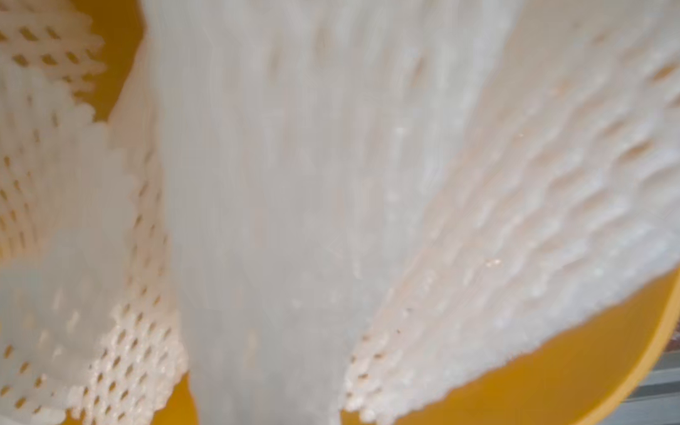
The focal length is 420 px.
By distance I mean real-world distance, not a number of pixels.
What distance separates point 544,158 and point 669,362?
230 millimetres

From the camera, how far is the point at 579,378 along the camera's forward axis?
0.15m

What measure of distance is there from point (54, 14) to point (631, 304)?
0.590ft

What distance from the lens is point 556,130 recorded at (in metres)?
0.08

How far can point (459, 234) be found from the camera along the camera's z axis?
92 millimetres

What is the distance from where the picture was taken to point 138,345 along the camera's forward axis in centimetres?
11.5

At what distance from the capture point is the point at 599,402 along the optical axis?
0.15 metres

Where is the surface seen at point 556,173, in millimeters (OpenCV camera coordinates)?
(37, -6, 84)

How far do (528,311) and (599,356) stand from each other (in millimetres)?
77

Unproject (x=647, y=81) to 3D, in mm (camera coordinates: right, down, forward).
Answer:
(48, -19, 80)

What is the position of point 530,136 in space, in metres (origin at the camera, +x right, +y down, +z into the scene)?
(0.033, -0.012, 0.084)

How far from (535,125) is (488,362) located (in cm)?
5.0

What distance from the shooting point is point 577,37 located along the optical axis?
81 mm

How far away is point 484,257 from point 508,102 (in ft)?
0.09

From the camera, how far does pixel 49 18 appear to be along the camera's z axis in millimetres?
97

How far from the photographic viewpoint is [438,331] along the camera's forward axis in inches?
3.96

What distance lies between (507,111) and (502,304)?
36mm

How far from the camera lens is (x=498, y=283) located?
0.303 feet
